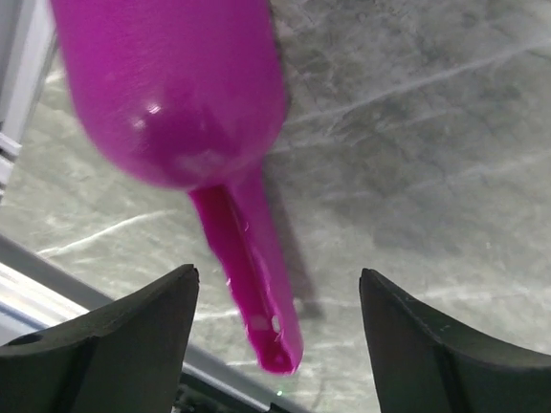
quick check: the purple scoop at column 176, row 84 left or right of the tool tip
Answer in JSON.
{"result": "left"}

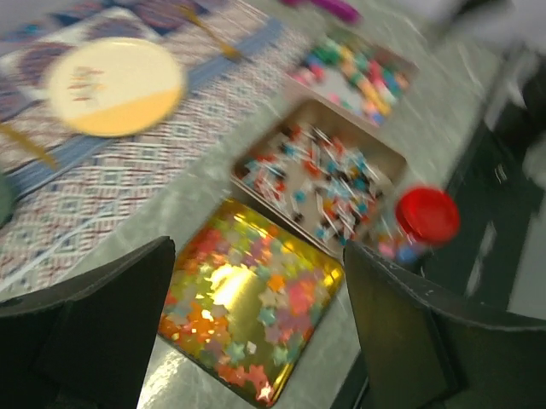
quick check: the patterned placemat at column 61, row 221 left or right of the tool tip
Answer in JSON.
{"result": "left"}

